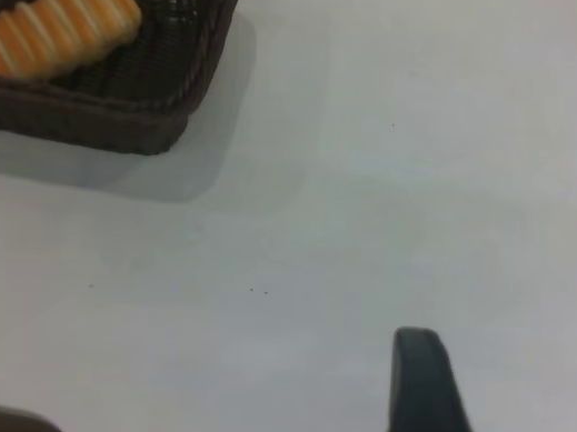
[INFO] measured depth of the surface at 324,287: 45.9 centimeters
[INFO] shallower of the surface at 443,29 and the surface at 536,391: the surface at 536,391
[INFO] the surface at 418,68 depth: 56.1 centimeters
